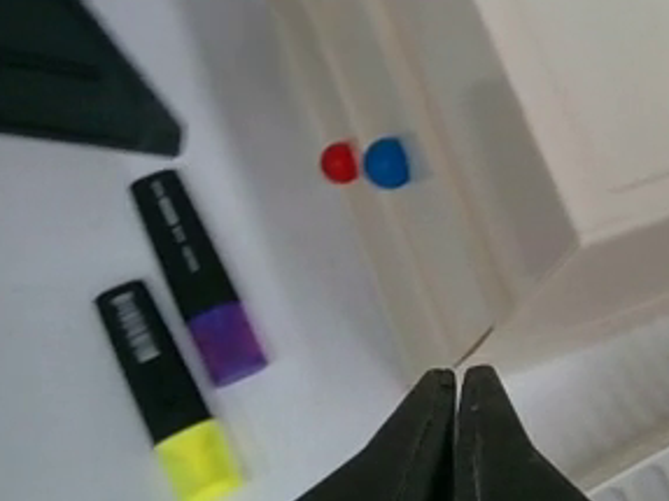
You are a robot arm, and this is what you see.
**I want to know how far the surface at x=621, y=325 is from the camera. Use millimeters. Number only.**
408

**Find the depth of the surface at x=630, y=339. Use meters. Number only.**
0.447

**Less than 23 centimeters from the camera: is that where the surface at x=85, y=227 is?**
no

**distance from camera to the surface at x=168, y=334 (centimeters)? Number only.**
42.6

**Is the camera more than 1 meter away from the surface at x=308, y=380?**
no

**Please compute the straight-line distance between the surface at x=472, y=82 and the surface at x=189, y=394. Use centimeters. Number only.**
22.3

